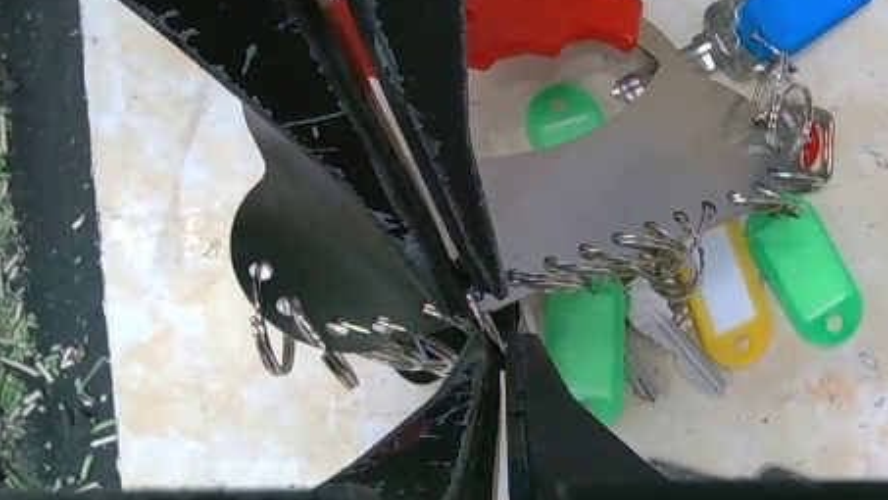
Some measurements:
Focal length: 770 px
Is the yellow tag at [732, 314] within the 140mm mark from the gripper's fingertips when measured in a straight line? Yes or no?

yes

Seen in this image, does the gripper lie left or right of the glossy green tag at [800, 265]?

left

